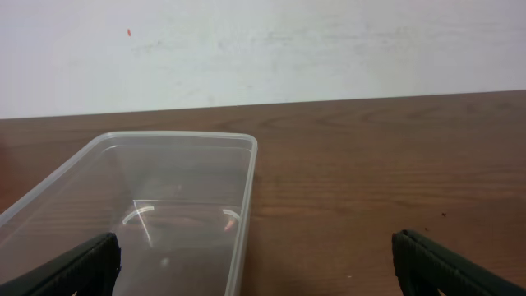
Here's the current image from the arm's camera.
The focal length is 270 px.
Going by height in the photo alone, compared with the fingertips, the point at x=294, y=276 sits lower.
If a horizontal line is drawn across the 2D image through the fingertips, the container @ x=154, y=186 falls above it.
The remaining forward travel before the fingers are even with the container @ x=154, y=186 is 21.9 centimetres.
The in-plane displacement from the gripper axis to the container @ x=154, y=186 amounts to 14.4 centimetres to the left and 12.4 centimetres down.
